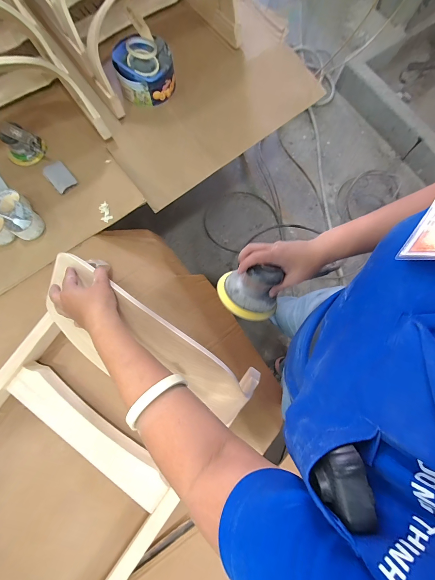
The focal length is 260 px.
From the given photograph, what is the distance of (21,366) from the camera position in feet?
2.03

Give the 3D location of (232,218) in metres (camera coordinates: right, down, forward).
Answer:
(0.085, -0.400, 1.438)

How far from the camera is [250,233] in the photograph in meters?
1.41

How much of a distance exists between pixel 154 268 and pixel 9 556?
2.343ft

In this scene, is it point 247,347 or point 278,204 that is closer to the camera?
point 247,347

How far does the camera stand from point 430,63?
61.69 inches

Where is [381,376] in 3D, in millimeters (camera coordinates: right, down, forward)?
(121, 64, 190)

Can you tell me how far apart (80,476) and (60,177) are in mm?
832

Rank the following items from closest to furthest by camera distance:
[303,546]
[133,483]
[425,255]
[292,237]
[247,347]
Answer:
[303,546]
[425,255]
[133,483]
[247,347]
[292,237]

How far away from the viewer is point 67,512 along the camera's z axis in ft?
1.93

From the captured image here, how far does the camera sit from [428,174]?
55.73 inches

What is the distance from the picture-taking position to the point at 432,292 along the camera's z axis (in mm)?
199

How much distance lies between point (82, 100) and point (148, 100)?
20.7 centimetres

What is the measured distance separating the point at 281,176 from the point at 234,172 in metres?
0.28

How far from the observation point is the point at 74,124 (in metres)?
0.85

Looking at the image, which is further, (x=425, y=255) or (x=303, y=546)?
(x=425, y=255)

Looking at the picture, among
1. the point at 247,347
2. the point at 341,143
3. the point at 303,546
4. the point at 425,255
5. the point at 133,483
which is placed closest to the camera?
the point at 303,546

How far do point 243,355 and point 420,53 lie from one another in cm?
213.5

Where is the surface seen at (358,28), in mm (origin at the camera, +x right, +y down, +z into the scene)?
(828, -1536, 1509)

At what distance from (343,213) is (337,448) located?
4.963 feet

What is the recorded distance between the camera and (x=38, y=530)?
57.2 centimetres

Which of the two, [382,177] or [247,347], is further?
[382,177]

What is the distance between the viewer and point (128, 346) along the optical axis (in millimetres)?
330
